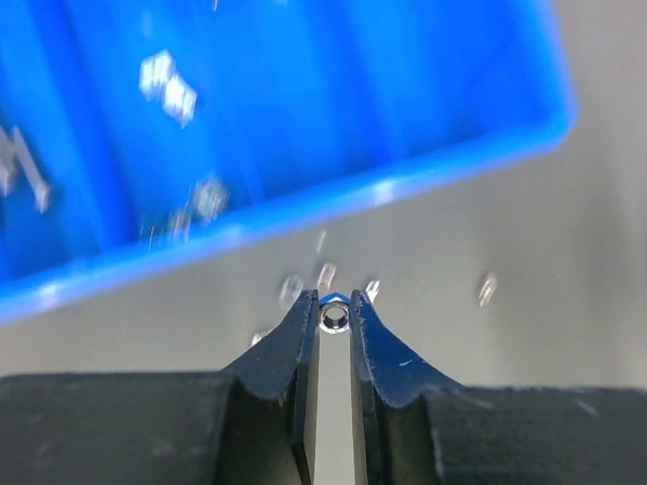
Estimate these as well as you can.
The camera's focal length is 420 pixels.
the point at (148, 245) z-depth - 8.0 in.
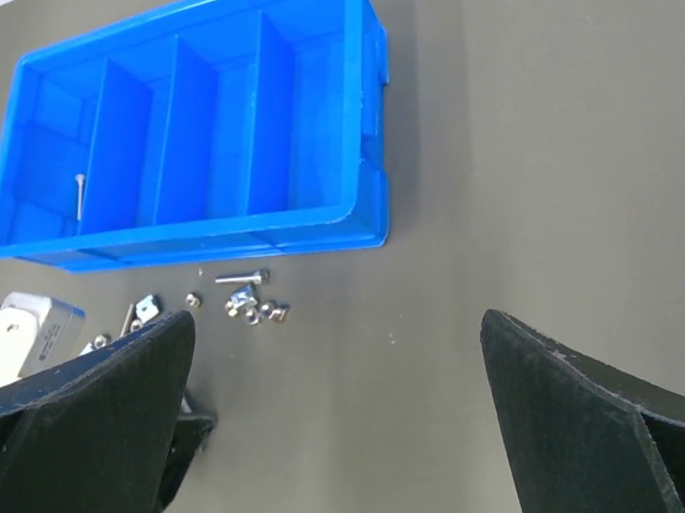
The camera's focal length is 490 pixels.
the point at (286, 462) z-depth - 13.9 in.
